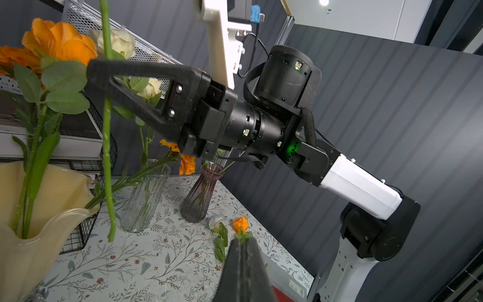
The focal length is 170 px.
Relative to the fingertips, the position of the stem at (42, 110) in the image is higher.
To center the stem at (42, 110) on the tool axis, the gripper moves 0.28 meters left and 0.03 meters up.
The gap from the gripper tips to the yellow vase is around 0.34 meters.
